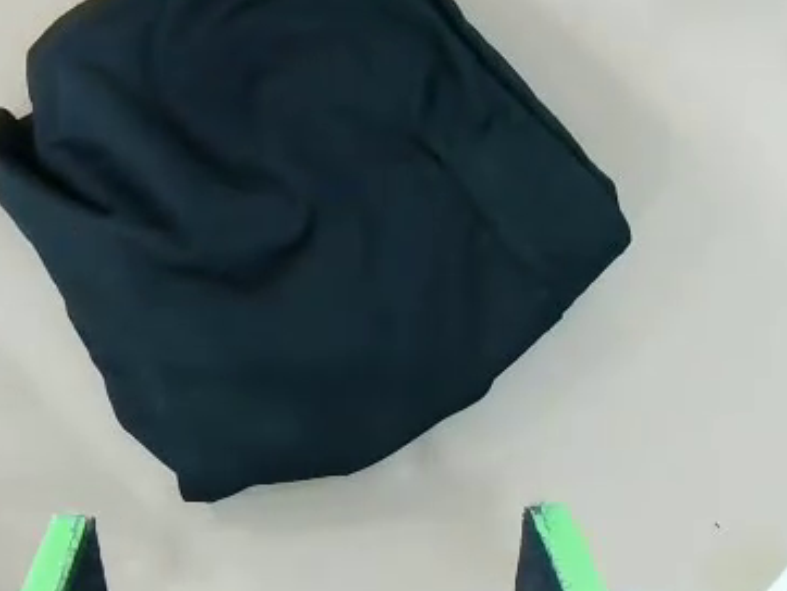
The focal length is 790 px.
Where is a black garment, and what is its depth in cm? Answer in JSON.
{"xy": [301, 205], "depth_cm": 32.1}
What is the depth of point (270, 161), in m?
0.33
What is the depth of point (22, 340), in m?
0.42
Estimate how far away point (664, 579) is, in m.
0.35
